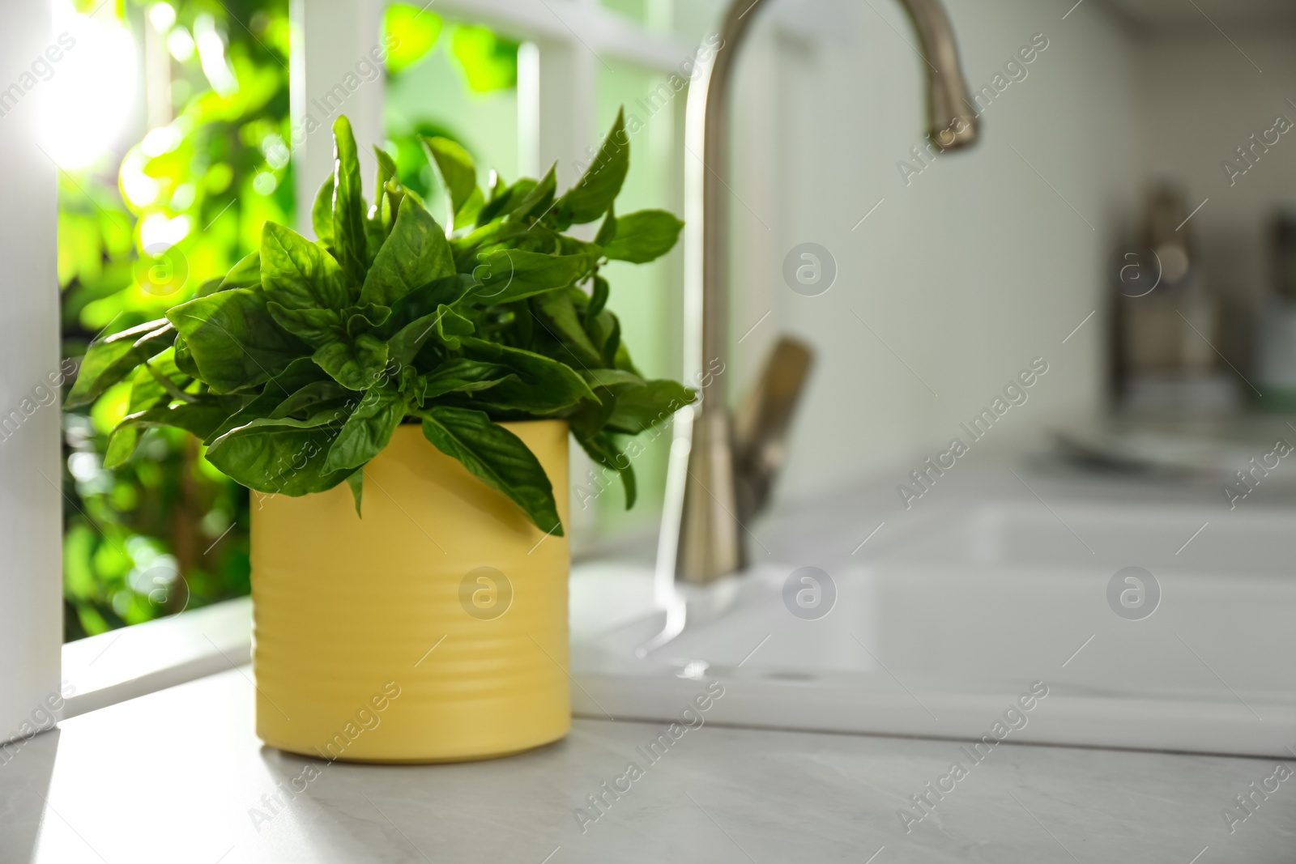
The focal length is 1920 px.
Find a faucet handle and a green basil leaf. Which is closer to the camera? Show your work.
Faucet handle: at (768, 423), depth ≈ 106.8 cm
Green basil leaf: at (349, 203), depth ≈ 67.0 cm
Compare the depths: 67.0 < 106.8
Answer: green basil leaf
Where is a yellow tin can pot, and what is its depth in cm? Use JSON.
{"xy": [412, 611], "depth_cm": 67.3}
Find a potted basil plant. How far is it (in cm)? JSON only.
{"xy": [408, 442], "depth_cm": 67.1}
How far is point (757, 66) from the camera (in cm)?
150.0
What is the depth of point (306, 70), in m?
0.94
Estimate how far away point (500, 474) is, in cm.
66.6
